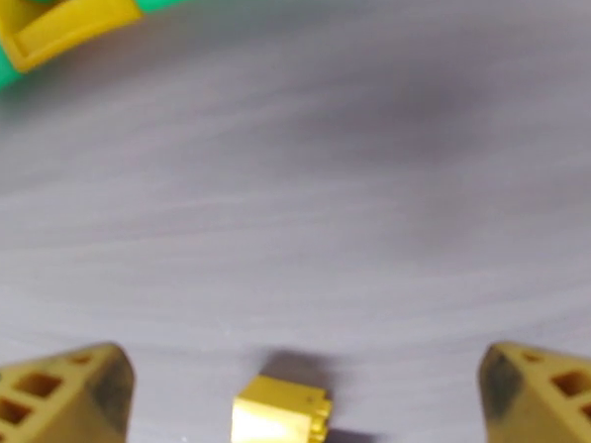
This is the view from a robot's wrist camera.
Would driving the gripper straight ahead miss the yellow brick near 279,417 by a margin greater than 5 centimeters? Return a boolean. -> true
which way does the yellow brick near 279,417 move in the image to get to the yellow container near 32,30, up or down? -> up
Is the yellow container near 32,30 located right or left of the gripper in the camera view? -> left
